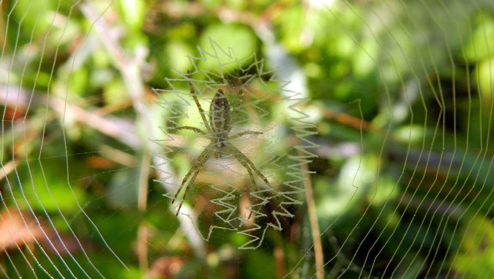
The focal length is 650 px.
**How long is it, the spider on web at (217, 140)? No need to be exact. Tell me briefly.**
Looks like 2 cm.

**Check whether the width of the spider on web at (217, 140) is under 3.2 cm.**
Yes

